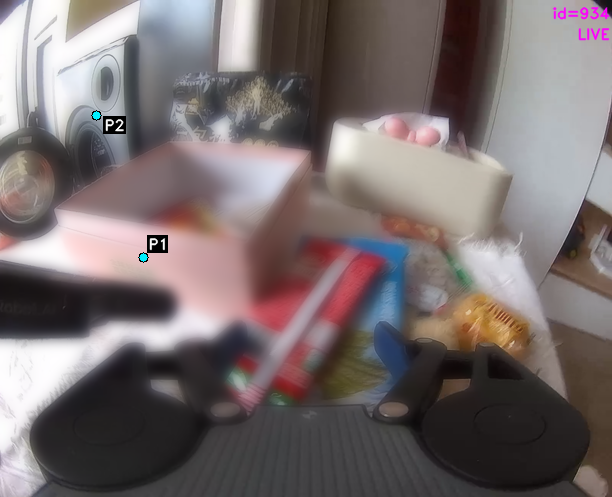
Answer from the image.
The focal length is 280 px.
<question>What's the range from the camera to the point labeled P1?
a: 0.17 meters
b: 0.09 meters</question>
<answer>a</answer>
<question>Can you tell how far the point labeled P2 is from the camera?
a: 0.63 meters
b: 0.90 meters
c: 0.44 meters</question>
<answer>a</answer>
